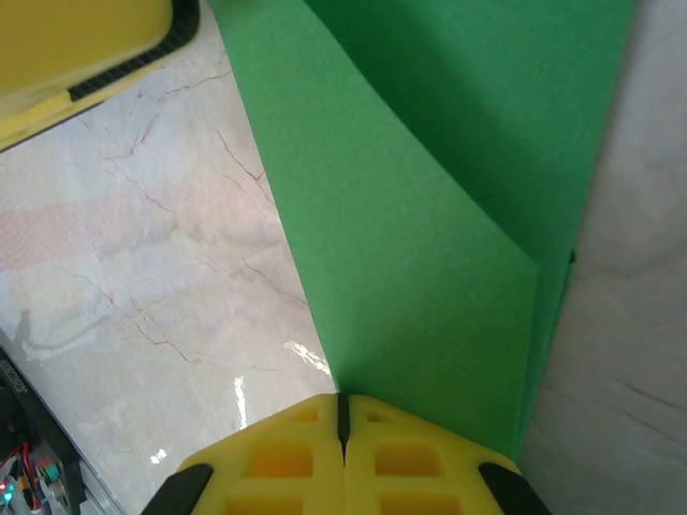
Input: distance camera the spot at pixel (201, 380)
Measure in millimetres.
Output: 138
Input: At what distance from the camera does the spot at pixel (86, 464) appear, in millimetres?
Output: 275
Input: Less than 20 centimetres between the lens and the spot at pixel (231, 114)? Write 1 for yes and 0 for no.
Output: 1
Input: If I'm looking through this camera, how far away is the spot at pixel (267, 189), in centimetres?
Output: 9.3
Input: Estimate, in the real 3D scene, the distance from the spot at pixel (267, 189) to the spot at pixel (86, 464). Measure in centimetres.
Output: 28.0
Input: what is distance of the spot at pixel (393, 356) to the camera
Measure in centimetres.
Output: 8.0
